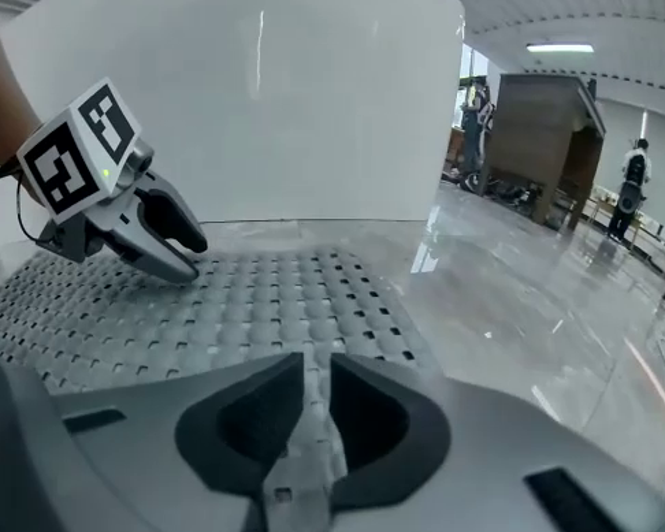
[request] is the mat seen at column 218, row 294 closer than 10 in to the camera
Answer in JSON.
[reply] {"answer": true}
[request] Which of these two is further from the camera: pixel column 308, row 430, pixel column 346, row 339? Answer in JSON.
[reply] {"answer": "pixel column 346, row 339"}
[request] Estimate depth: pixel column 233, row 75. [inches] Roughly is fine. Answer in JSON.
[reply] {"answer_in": 9}
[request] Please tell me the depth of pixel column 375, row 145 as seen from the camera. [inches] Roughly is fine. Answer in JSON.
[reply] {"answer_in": 15}
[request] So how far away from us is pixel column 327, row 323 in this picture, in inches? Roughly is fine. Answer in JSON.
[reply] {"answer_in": 8}
